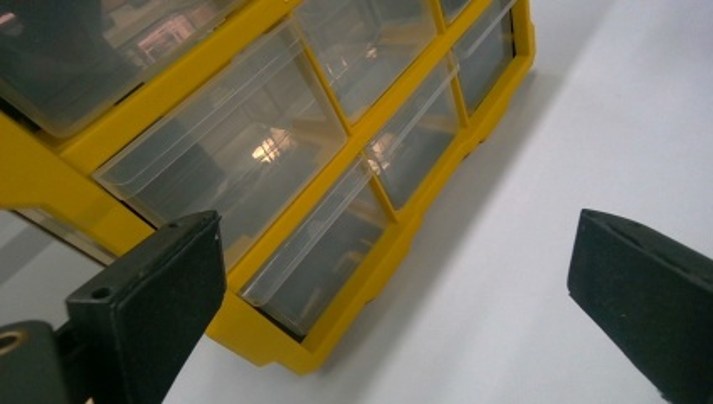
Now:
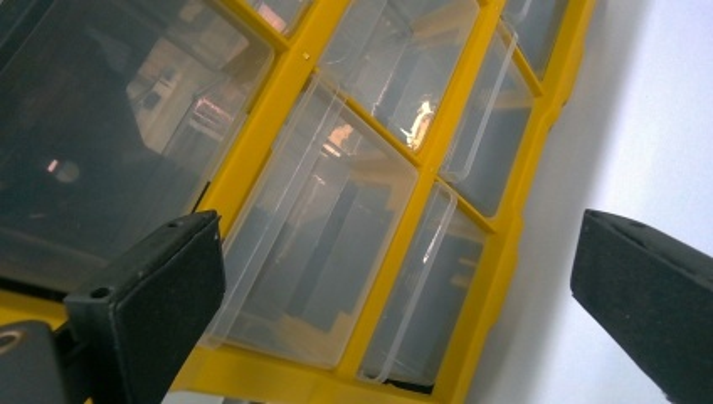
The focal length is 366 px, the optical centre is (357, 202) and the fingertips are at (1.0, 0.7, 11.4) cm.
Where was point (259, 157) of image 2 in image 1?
[206, 73]
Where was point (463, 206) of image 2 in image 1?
[378, 191]
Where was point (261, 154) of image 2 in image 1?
[209, 71]
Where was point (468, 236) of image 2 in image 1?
[374, 221]
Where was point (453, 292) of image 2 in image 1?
[346, 263]
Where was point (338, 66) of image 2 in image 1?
[313, 18]
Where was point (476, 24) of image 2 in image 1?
[430, 45]
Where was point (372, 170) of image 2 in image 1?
[310, 130]
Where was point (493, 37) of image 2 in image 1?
[441, 61]
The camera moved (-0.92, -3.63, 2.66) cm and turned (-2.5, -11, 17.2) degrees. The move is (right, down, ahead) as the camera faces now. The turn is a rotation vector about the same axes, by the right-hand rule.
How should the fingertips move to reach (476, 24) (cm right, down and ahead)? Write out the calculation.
Same point in image 1: (430, 45)
Lens distortion: small
Corrected for the turn = (430, 45) rotated by (2.5, 11, -17.2) degrees = (451, -9)
Parallax in y = -9 − 24 = -33 px
Pixels from centre = -9 − 202 = -211 px
Depth = (focal length × move down − pixels from centre × move ahead) / parallax = (366 × (-3.63) − (-211) × 2.66) / (-33) = (-1328.58 − (-561.26)) / (-33) = -767.32 / (-33) = 23.3 cm
Right of the camera = (x − centre x) × depth / focal length = (476 − 357) × 23.3 / 366 = 7.6 cm
Down from the camera = (y − centre y) × depth / focal length = (24 − 202) × 23.3 / 366 = -11.3 cm
Offset = (right, down, depth) − fingertips = (7.6, -11.3, 23.3) − (1.0, 0.7, 11.4) = (6.6, -12.0, 11.9) cm
Would closing now pinch that exact spot? no
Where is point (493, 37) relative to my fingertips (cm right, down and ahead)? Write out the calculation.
Same point in image 1: (441, 61)
Lens distortion: small
Corrected for the turn = (441, 61) rotated by (2.5, 11, -17.2) degrees = (468, 3)
Parallax in y = 3 − 37 = -34 px
Pixels from centre = 3 − 202 = -199 px
Depth = (focal length × move down − pixels from centre × move ahead) / parallax = (366 × (-3.63) − (-199) × 2.66) / (-34) = (-1328.58 − (-529.34)) / (-34) = -799.24 / (-34) = 23.5 cm
Right of the camera = (x − centre x) × depth / focal length = (493 − 357) × 23.5 / 366 = 8.7 cm
Down from the camera = (y − centre y) × depth / focal length = (37 − 202) × 23.5 / 366 = -10.6 cm
Offset = (right, down, depth) − fingertips = (8.7, -10.6, 23.5) − (1.0, 0.7, 11.4) = (7.7, -11.3, 12.1) cm
Would closing now pinch that exact spot? no
